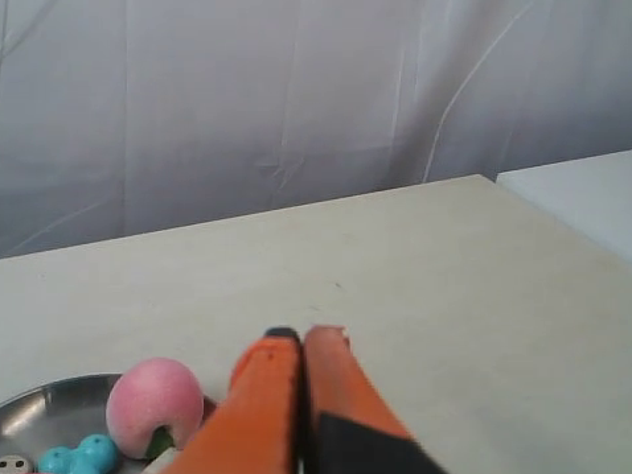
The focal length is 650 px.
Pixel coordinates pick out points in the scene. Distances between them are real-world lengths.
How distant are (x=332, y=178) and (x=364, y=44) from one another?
238 millimetres

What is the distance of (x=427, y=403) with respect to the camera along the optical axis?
650 mm

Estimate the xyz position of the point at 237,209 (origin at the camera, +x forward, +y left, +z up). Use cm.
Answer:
(104.6, 12.7, 4.5)

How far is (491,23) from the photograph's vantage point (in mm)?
1113

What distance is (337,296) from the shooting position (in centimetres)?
77.4

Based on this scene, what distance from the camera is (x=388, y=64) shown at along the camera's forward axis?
1.045 meters

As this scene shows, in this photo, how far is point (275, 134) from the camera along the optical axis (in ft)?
3.295

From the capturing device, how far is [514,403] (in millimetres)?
671

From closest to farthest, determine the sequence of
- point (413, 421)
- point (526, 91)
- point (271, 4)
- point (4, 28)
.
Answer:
point (413, 421)
point (4, 28)
point (271, 4)
point (526, 91)

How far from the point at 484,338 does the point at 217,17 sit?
0.528 metres

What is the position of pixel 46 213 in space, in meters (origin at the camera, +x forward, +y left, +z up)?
(0.879, 0.366, 0.033)

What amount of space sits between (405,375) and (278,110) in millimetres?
477

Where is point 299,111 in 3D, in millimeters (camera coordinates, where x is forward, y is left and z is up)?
(1004, 26, 196)

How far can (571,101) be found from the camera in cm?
135.1

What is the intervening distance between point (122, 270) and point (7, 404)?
0.234m

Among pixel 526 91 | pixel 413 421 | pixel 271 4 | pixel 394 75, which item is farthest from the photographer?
pixel 526 91

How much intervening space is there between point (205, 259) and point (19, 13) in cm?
35.4

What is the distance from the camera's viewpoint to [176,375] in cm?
52.9

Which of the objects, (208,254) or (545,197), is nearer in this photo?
(208,254)

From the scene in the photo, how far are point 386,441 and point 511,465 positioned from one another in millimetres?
574

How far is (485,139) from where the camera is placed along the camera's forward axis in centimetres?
127.9

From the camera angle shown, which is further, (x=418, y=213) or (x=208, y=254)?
(x=418, y=213)
